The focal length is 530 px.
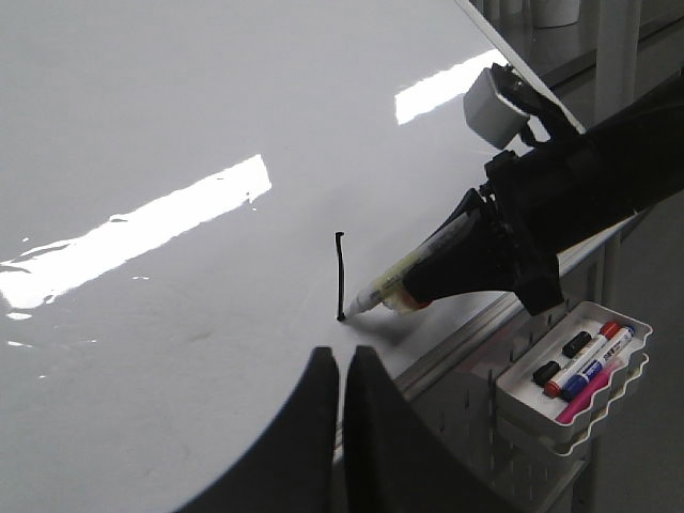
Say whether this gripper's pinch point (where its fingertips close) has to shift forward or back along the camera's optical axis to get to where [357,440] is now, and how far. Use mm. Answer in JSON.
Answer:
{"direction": "back", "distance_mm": 30}

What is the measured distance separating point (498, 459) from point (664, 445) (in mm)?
977

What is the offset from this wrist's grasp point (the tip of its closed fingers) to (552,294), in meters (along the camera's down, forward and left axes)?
(-0.002, 0.165, -0.112)

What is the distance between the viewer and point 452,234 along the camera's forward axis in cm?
35.1

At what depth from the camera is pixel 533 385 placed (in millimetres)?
573

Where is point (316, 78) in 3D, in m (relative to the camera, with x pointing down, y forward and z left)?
(-0.146, 0.490, 0.024)

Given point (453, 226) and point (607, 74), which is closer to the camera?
point (453, 226)

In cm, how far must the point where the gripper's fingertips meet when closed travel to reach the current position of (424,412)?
39.5

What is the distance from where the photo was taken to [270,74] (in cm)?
47.1

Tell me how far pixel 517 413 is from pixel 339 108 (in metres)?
0.356

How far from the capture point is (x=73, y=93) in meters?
0.390

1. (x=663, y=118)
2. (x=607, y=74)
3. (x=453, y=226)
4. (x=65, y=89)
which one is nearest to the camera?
(x=663, y=118)

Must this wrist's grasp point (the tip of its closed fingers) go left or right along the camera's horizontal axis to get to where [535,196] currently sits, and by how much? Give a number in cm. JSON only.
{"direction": "right", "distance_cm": 11.4}

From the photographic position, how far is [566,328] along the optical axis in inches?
25.33

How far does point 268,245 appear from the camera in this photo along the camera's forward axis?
39.8cm

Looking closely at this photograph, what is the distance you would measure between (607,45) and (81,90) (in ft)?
1.630

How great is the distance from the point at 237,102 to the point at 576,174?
0.898 ft

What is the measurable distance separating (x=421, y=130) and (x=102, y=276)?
31.5 centimetres

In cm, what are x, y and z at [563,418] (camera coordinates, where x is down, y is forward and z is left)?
(17.9, 51.9, -21.6)

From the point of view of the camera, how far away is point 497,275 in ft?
1.122

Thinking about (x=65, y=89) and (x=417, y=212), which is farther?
(x=417, y=212)

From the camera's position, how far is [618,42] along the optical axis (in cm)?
53.6

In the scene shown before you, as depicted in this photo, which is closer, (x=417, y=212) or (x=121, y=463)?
(x=121, y=463)

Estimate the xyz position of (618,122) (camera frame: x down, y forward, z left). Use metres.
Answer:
(-0.064, 0.302, -0.157)

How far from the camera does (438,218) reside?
47.1 centimetres

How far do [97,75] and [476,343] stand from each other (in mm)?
358

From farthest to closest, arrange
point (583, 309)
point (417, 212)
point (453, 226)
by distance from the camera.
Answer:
1. point (583, 309)
2. point (417, 212)
3. point (453, 226)
